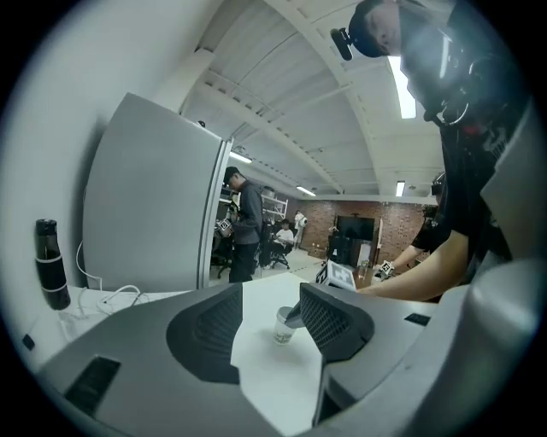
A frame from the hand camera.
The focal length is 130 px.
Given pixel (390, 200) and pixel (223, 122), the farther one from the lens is pixel (390, 200).
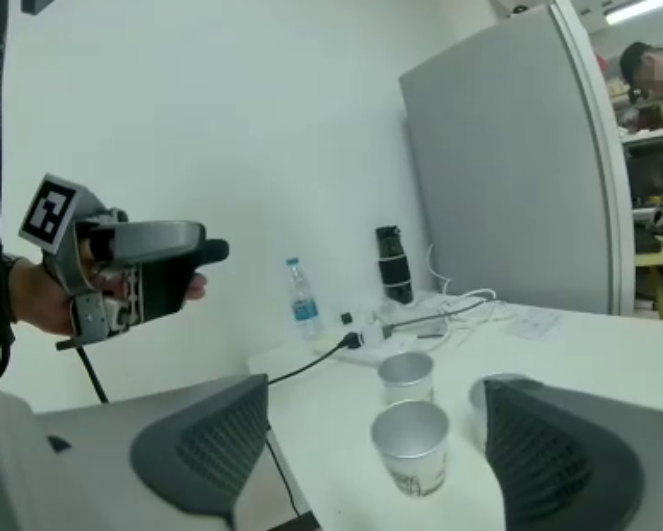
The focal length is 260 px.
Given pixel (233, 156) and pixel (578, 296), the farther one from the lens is pixel (233, 156).
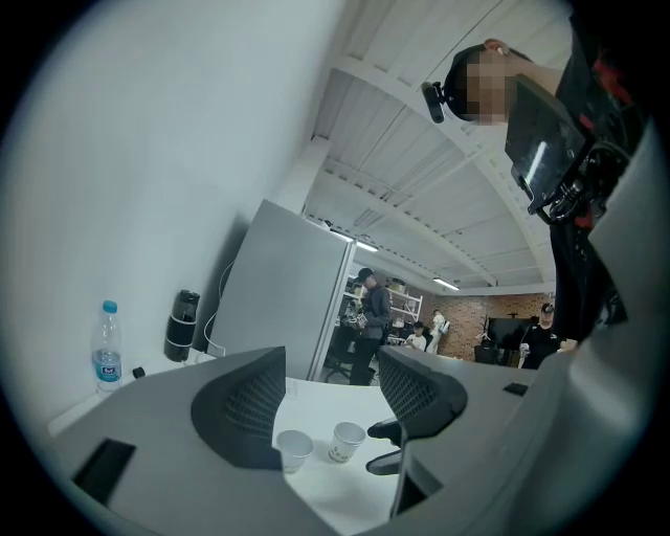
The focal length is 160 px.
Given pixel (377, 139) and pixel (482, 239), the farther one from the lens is pixel (482, 239).
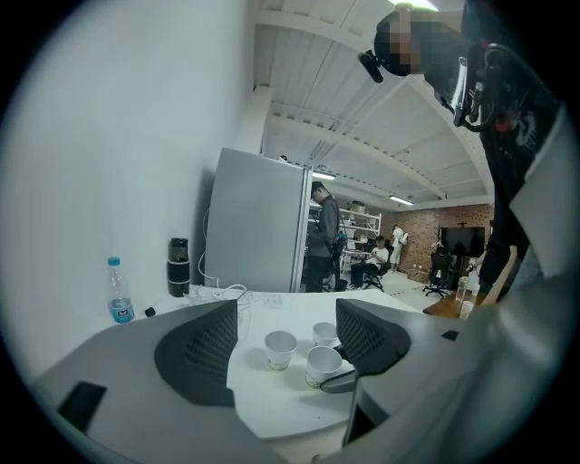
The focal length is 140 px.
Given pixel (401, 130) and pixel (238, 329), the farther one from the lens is pixel (401, 130).
